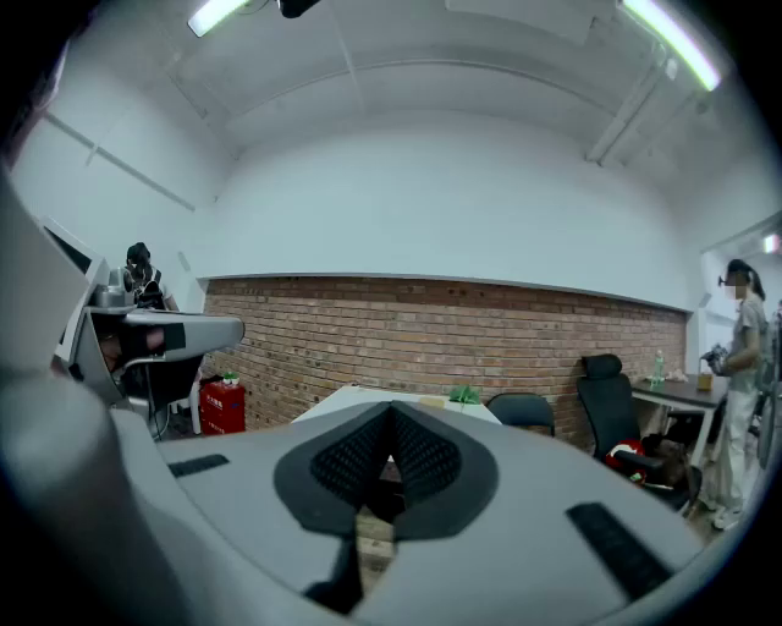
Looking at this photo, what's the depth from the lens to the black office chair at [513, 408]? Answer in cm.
83.0 cm from the camera.

